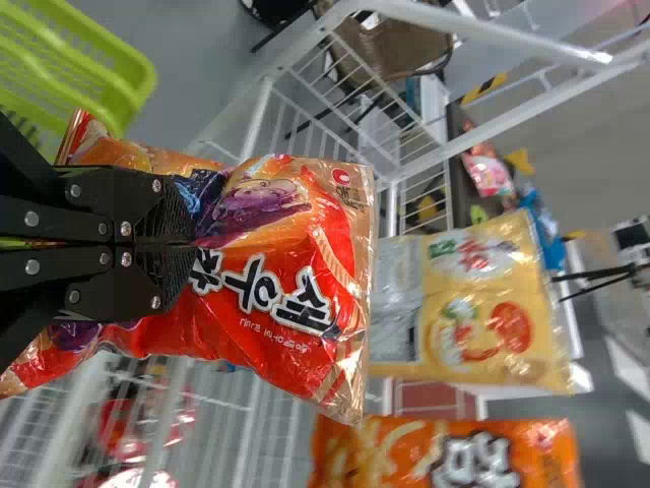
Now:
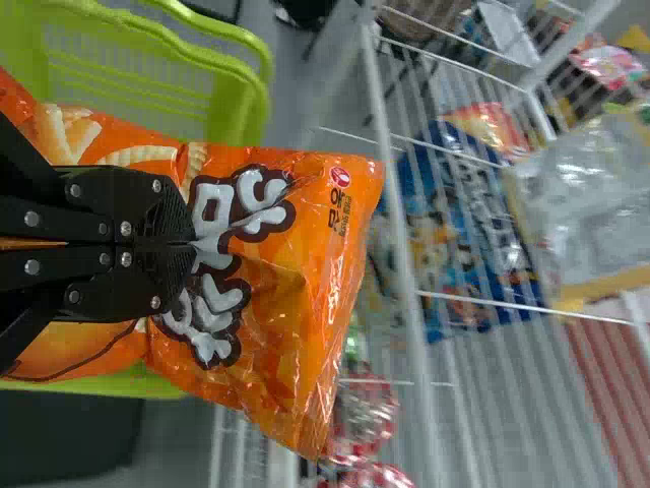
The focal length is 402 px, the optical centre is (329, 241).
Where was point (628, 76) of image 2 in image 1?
[498, 190]
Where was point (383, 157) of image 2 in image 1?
hidden
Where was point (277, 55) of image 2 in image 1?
[227, 36]
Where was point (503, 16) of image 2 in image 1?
[436, 95]
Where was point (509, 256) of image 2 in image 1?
hidden
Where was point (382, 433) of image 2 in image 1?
[165, 439]
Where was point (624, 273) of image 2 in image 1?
[372, 366]
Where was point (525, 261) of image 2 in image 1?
hidden
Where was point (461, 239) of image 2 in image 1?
hidden
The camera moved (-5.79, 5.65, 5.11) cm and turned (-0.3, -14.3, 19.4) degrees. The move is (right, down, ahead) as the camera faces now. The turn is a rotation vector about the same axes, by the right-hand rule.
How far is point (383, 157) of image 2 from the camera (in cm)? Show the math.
Match in image 1: hidden, so can't triangulate
Estimated depth: about 34.9 cm
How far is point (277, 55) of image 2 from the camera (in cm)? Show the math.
Match in image 1: (227, 36)
Lens distortion: small
With the camera's turn undone = (227, 36) rotated by (0.3, 14.3, -19.4) degrees = (268, 71)
Disparity in y = 71 - 55 = 16 px
Pixels from centre = 71 - 241 = -170 px
Depth = (focal length * move down - pixels from centre * move ahead) / disparity = (402 * 5.65 - (-170) * 5.11) / 16 = (2271.3 - (-868.7)) / 16 = 3140 / 16 = 196.2 cm
